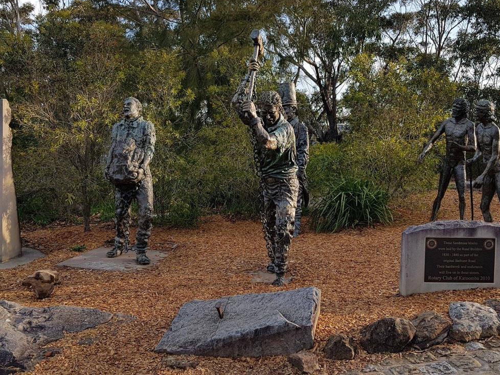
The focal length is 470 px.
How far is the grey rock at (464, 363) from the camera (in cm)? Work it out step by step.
Edges: (449, 363), (480, 363)
Physical size ≈ 21.6 cm
Size in pixels = 480 − 449 = 31 px
Depth = focal length × physical size / size in pixels = 470 × 21.6 / 31 = 327.5 cm
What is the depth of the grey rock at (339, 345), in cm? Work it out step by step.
Edges: (323, 348), (355, 348)
Physical size ≈ 22.9 cm
Size in pixels = 355 − 323 = 32 px
Depth = focal length × physical size / size in pixels = 470 × 22.9 / 32 = 336.3 cm
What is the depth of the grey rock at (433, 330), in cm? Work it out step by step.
Edges: (412, 322), (451, 322)
Physical size ≈ 29.7 cm
Size in pixels = 451 − 412 = 39 px
Depth = focal length × physical size / size in pixels = 470 × 29.7 / 39 = 357.9 cm
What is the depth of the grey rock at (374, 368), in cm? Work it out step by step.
Edges: (362, 369), (383, 367)
Physical size ≈ 14.7 cm
Size in pixels = √((383 − 362)² + (369 − 367)²) = 21 px
Depth = focal length × physical size / size in pixels = 470 × 14.7 / 21 = 329.0 cm
